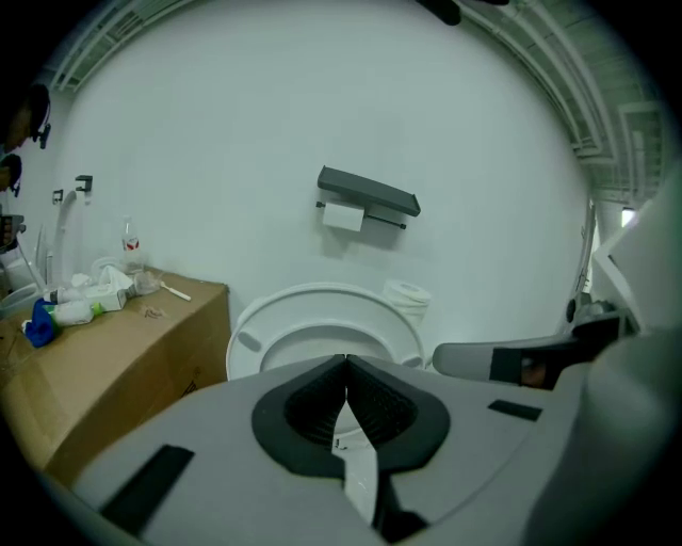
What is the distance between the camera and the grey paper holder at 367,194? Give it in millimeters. 378 millimeters.
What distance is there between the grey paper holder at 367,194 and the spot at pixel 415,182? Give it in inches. 8.4 inches.
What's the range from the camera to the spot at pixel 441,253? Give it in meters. 0.540 meters.
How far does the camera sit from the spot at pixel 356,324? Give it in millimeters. 248 millimeters.
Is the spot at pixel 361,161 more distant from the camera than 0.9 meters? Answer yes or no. No.
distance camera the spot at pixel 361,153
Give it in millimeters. 417 millimeters.
